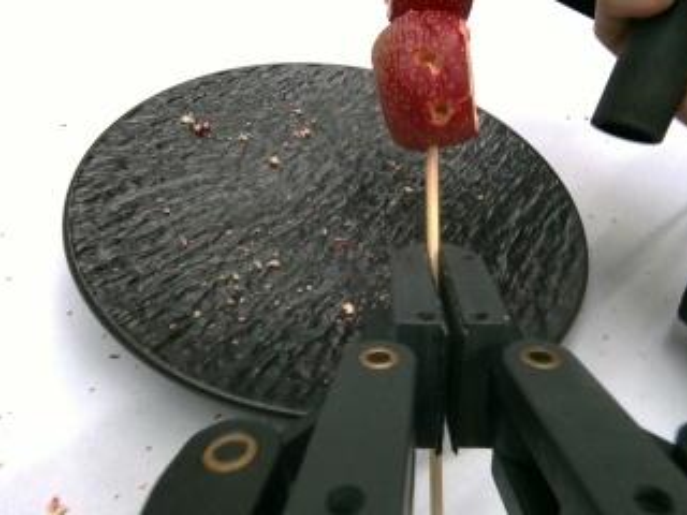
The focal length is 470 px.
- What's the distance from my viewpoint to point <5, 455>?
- Roughly 13.9 centimetres
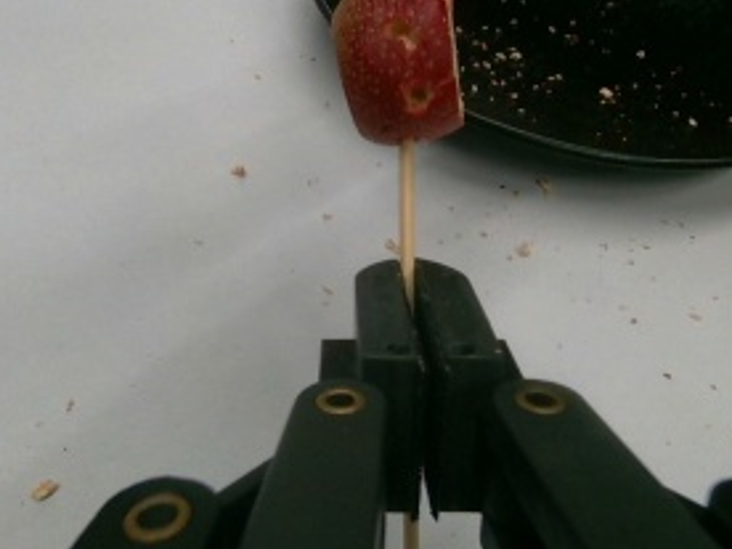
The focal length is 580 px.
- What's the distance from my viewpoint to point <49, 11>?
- Roughly 21.8 centimetres
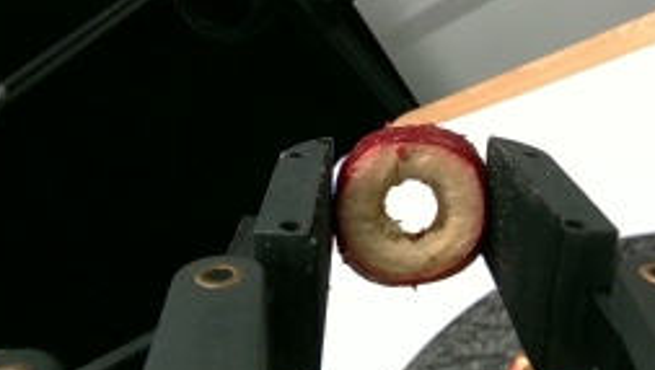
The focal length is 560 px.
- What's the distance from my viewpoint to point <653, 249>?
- Roughly 20.1 centimetres
